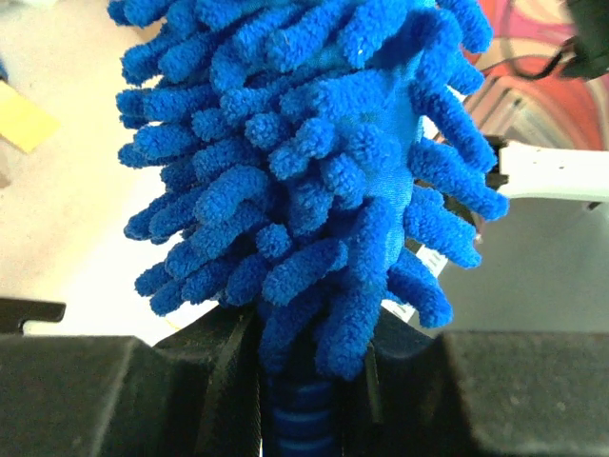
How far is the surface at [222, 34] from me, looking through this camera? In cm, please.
8.9

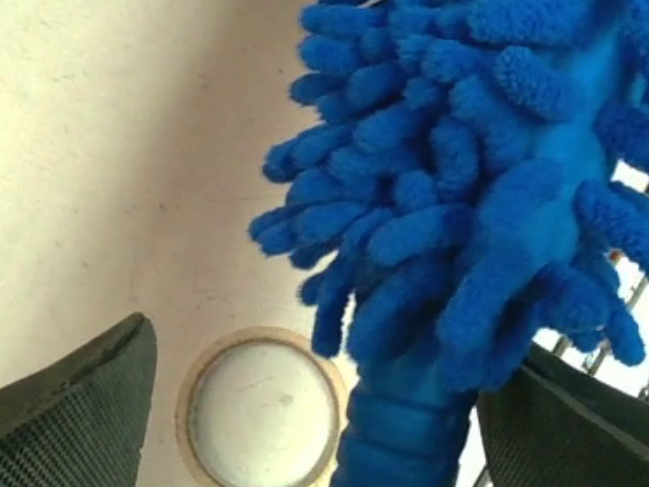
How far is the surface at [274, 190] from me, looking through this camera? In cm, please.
38.0

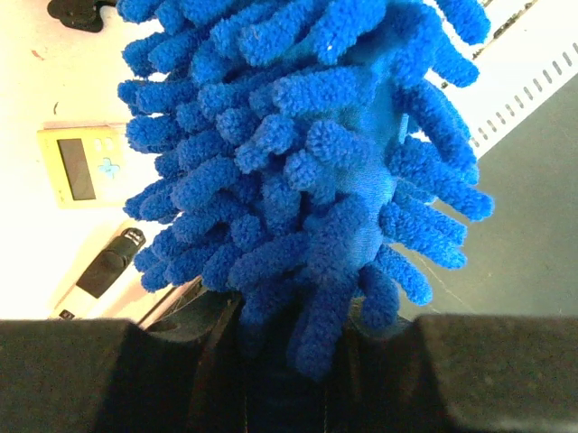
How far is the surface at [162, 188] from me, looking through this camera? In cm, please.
10.0

